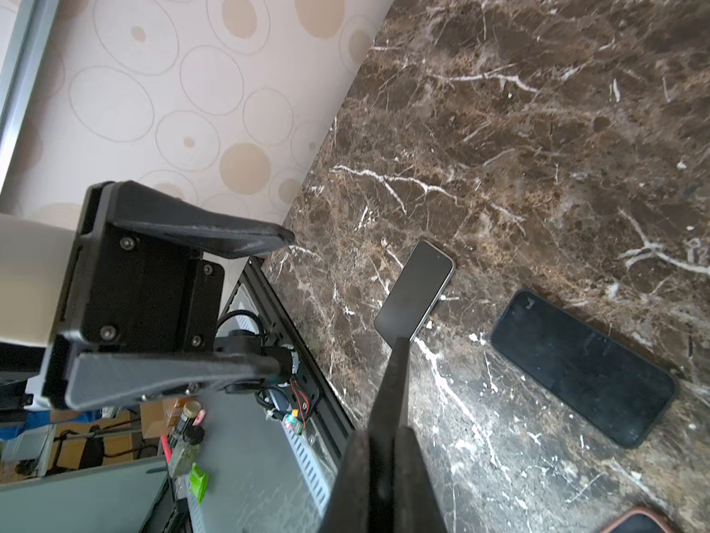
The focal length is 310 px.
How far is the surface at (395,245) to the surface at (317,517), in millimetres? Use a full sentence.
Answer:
The 3D distance between the surface at (395,245) and the surface at (317,517) comes to 401 millimetres.
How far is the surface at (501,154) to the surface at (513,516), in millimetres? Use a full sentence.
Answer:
The 3D distance between the surface at (501,154) and the surface at (513,516) comes to 383 millimetres.
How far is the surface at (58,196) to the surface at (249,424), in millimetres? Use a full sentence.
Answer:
The 3D distance between the surface at (58,196) and the surface at (249,424) comes to 500 millimetres.
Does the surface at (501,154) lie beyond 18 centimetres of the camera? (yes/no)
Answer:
yes
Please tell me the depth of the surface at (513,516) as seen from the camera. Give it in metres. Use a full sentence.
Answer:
The surface at (513,516) appears at a camera distance of 0.301 metres.
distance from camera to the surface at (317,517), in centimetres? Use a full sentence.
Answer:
The depth of the surface at (317,517) is 47.5 centimetres.
